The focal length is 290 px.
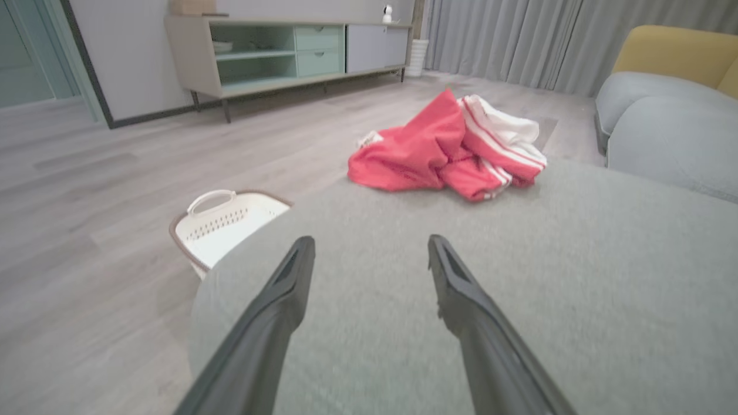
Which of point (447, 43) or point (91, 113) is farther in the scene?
point (447, 43)

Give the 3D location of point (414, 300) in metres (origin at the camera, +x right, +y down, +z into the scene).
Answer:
(0.032, 0.065, 0.199)

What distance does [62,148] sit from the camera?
4.142 feet

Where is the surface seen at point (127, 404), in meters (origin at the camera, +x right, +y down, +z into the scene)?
(-0.405, 0.329, 0.444)

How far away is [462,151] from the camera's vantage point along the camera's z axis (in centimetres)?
34.9

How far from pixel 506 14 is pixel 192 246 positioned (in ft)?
12.292

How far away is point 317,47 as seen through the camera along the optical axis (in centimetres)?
190.6

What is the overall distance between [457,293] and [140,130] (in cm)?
188.9

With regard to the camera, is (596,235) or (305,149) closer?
(596,235)

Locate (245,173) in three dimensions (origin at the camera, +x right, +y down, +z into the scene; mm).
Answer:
(-482, -132, 1128)

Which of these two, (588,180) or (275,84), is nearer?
(588,180)

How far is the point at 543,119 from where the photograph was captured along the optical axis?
80.62 inches

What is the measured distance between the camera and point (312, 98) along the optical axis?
2190 mm

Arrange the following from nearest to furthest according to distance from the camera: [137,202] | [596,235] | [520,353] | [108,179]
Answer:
[520,353]
[596,235]
[137,202]
[108,179]

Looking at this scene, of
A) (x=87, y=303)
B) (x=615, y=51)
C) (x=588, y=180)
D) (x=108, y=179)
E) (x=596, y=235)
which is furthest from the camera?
(x=615, y=51)

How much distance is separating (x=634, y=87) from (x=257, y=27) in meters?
2.118

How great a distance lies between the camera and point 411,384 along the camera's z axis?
0.158 metres

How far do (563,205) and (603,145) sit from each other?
5.479 feet

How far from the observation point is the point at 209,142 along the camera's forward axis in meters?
1.372

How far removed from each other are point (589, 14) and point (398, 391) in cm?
380.8

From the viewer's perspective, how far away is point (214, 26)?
1.530 meters

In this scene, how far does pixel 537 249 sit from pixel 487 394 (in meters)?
0.207

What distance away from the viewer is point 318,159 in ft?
4.158
